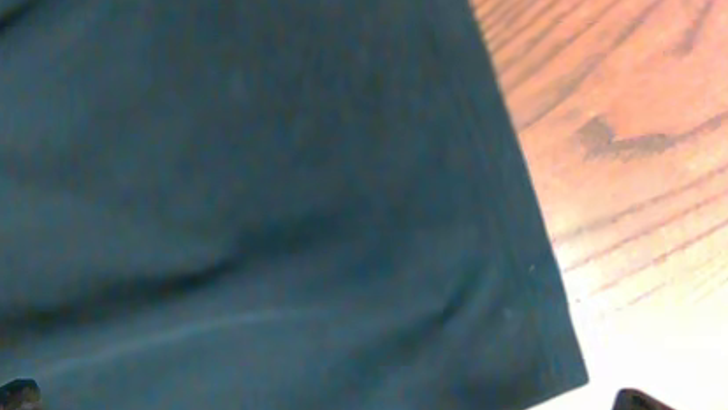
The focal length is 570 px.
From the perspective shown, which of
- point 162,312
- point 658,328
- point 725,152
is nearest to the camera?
point 162,312

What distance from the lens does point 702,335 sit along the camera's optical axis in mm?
303

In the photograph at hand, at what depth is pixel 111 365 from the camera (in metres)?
0.253

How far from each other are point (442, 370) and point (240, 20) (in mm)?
187

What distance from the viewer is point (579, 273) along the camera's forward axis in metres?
0.282

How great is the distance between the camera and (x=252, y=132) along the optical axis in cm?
23.8

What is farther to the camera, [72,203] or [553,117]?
[553,117]

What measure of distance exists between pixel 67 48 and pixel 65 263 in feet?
0.294

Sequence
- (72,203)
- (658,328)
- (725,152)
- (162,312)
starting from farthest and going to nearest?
1. (658,328)
2. (725,152)
3. (162,312)
4. (72,203)

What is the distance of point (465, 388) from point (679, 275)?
0.120 meters

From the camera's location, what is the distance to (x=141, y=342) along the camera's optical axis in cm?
25.3

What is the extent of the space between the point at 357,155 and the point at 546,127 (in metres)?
0.085

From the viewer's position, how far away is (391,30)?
236 millimetres

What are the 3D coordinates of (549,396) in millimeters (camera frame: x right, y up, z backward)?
(95, -99, -297)

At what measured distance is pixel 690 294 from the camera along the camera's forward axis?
0.295 meters

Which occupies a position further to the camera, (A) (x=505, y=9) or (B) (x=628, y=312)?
(B) (x=628, y=312)

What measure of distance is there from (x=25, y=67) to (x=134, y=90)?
0.132ft

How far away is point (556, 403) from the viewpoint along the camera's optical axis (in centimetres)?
30.2

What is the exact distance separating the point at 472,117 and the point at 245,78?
0.098 m

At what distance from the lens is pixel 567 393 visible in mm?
299

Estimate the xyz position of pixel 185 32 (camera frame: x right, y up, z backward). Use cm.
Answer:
(-7.0, 6.8, -22.2)

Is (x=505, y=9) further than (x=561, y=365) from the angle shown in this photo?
No

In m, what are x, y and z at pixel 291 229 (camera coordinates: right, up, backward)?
(-0.033, -0.011, -0.252)
